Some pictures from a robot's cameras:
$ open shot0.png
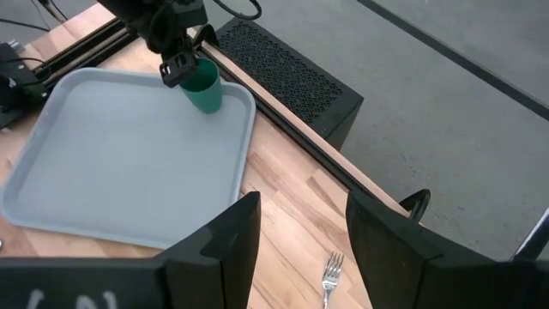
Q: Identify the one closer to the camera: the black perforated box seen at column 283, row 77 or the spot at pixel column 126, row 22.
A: The spot at pixel column 126, row 22.
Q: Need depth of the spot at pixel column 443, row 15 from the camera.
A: Approx. 190.0 centimetres.
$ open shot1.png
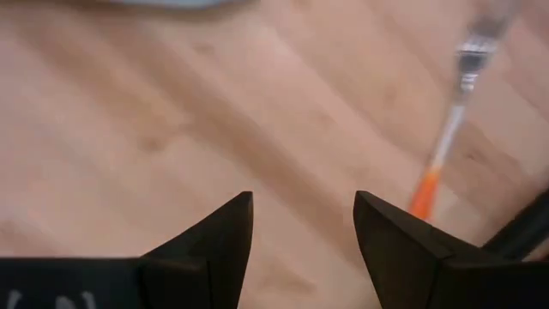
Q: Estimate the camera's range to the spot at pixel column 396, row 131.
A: Approx. 26.3 centimetres.
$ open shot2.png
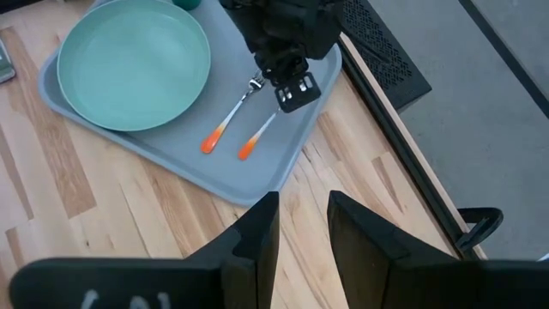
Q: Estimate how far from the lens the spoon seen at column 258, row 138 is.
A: Approx. 49.0 centimetres.
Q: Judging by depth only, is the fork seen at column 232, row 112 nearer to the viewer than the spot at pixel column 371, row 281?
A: No.
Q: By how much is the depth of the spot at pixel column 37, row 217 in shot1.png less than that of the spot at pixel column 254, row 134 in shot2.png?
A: 22.9 centimetres.
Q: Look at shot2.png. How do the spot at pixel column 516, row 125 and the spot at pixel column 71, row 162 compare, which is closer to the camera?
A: The spot at pixel column 71, row 162.
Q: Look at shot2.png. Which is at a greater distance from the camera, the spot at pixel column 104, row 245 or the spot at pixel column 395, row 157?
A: The spot at pixel column 395, row 157.
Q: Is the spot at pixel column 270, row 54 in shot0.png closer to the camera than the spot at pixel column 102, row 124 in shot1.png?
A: No.
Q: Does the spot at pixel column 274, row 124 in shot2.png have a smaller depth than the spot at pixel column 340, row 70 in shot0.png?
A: Yes.
